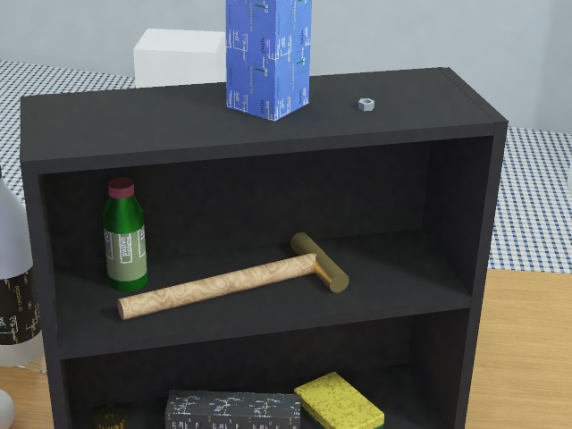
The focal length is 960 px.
Of the bottle at pixel [124, 237] and the sponge at pixel [338, 405], the lower depth value goes to the bottle.
From where the picture was taken, the hammer at pixel [240, 281] is about 1.16m away.
Of the two, the point at [500, 246] and the point at [255, 380], the one nearest the camera is the point at [255, 380].
From the lens, the box at pixel [231, 410] is about 1.27m away.
